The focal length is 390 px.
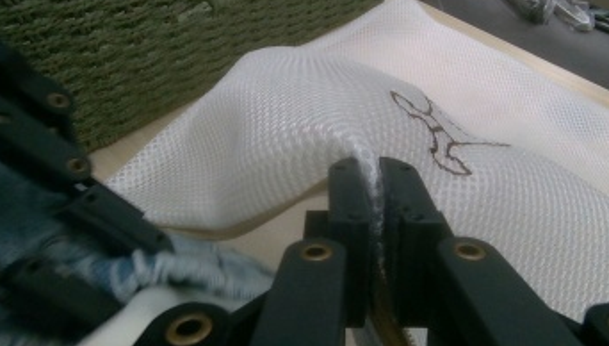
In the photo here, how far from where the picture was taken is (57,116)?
0.466 feet

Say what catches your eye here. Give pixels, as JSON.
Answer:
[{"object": "mesh bag", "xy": [508, 189]}]

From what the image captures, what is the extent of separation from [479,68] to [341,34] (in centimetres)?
14.3

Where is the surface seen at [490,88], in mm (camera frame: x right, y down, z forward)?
(177, -80, 353)

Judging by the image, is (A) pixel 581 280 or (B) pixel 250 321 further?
(A) pixel 581 280

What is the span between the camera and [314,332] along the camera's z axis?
0.053 m

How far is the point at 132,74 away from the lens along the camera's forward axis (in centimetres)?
27.4

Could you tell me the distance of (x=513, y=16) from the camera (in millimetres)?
1800

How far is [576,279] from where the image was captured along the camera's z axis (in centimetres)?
16.1

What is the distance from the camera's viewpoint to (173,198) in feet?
0.649

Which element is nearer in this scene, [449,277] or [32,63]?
[449,277]

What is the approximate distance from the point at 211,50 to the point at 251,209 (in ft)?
0.618

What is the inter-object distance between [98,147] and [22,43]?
0.085 meters

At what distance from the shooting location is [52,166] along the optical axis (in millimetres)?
132

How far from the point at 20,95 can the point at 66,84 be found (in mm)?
128

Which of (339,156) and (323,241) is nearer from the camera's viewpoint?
(323,241)

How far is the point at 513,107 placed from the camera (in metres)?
0.337

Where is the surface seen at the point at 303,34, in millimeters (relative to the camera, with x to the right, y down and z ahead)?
(0, -132, 368)
